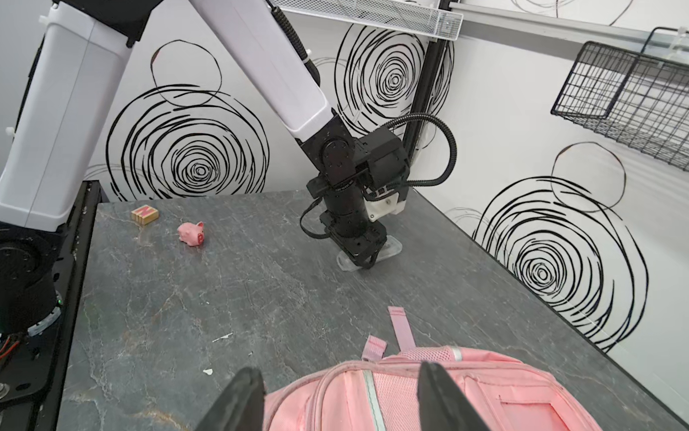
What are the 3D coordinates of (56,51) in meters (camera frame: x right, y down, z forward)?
(-0.228, -0.122, 0.252)

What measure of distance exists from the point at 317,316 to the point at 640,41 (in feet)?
1.947

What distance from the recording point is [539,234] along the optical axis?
26.63 inches

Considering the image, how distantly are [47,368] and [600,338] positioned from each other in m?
0.786

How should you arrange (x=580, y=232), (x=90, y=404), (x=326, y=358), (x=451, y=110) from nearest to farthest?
(x=90, y=404)
(x=326, y=358)
(x=580, y=232)
(x=451, y=110)

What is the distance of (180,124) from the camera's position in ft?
2.130

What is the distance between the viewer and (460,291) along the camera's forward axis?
60.3 cm

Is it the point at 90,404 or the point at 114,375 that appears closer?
the point at 90,404

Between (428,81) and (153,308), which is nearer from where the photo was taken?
(153,308)

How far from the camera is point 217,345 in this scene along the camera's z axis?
16.62 inches

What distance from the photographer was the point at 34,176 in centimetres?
29.3

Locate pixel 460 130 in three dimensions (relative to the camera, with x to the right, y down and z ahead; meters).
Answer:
(0.288, -0.202, 0.827)

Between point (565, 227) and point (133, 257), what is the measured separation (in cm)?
74.4

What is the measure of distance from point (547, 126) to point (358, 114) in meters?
0.412

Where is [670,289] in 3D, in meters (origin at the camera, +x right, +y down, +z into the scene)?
(0.486, 0.101, 0.516)

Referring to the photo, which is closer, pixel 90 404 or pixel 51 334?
pixel 90 404

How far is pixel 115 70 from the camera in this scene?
0.904 feet

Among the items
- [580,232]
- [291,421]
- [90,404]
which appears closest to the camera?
[291,421]

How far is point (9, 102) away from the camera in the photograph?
1.681ft

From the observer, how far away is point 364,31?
727 millimetres

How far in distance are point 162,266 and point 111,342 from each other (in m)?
0.126

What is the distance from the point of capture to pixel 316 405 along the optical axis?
0.253 m

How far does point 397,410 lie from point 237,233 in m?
0.419
